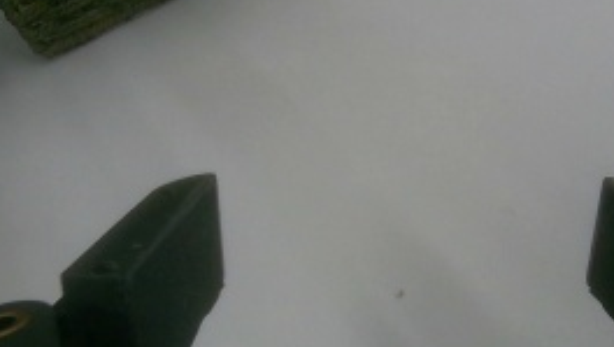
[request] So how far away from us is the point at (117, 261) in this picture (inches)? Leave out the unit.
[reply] 2.8
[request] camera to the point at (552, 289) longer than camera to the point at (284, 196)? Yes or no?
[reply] No.
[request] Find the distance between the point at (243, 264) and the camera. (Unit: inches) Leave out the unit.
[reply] 8.5
